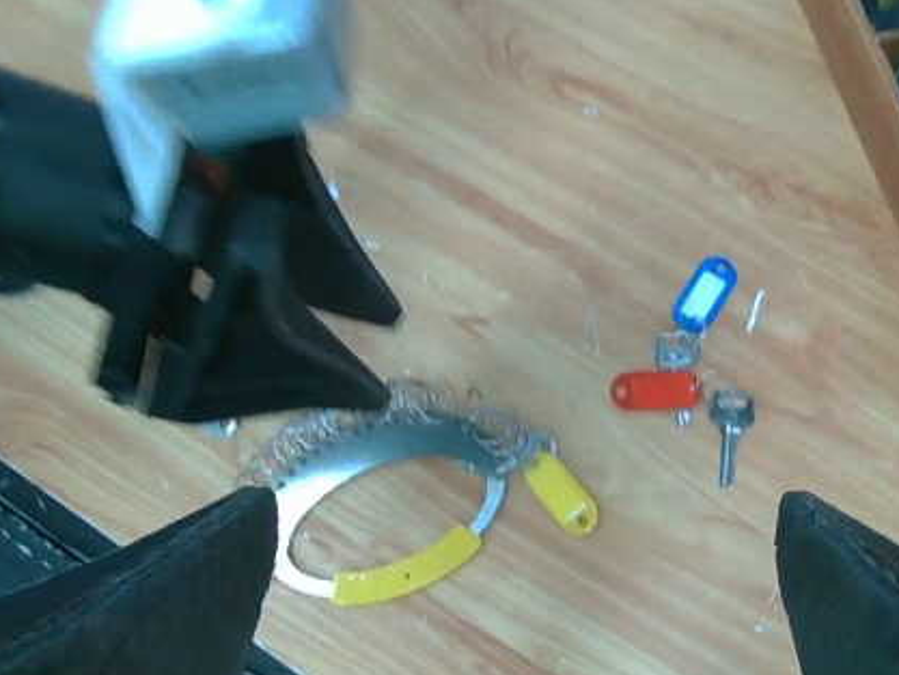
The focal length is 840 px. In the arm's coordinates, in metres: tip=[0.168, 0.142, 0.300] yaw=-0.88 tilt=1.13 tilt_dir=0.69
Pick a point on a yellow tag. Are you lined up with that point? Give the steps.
Yellow tag: at (552, 481)
Spot straight below the gripper: (546, 591)
Error right in the image: about 0.003 m
Error up in the image: about 0.056 m
Image right, in the arm's axes = (cos(yaw), sin(yaw)) = (cos(-0.88), sin(-0.88)) = (0.637, -0.771)
Image up, in the arm's axes = (-sin(yaw), cos(yaw)) = (0.771, 0.637)
Move = error right * image right + error up * image up = 0.003 * (0.637, -0.771) + 0.056 * (0.771, 0.637) = (0.045, 0.033) m
New position = tip + move = (0.168, 0.142) + (0.045, 0.033) = (0.213, 0.175) m
Distance to move = sqrt(0.045^2 + 0.033^2) = 0.056 m
Lined up (within 0.02 m)? 0.056 >= 0.02, so no
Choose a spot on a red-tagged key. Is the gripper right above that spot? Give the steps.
Red-tagged key: at (639, 391)
Spot straight below the gripper: (546, 591)
Error right in the image: about 0.050 m
Error up in the image: about 0.106 m
Image right, in the arm's axes = (cos(yaw), sin(yaw)) = (cos(-0.88), sin(-0.88)) = (0.637, -0.771)
Image up, in the arm's axes = (-sin(yaw), cos(yaw)) = (0.771, 0.637)
Move = error right * image right + error up * image up = 0.050 * (0.637, -0.771) + 0.106 * (0.771, 0.637) = (0.114, 0.029) m
New position = tip + move = (0.168, 0.142) + (0.114, 0.029) = (0.282, 0.171) m
Distance to move = sqrt(0.114^2 + 0.029^2) = 0.118 m
Lined up (within 0.02 m)? 0.118 >= 0.02, so no
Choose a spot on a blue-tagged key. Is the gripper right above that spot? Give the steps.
Blue-tagged key: at (710, 287)
Spot straight below the gripper: (546, 591)
Error right in the image: about 0.091 m
Error up in the image: about 0.165 m
Image right, in the arm's axes = (cos(yaw), sin(yaw)) = (cos(-0.88), sin(-0.88)) = (0.637, -0.771)
Image up, in the arm's axes = (-sin(yaw), cos(yaw)) = (0.771, 0.637)
Move = error right * image right + error up * image up = 0.091 * (0.637, -0.771) + 0.165 * (0.771, 0.637) = (0.185, 0.035) m
New position = tip + move = (0.168, 0.142) + (0.185, 0.035) = (0.353, 0.177) m
Distance to move = sqrt(0.185^2 + 0.035^2) = 0.188 m
Lined up (within 0.02 m)? 0.188 >= 0.02, so no
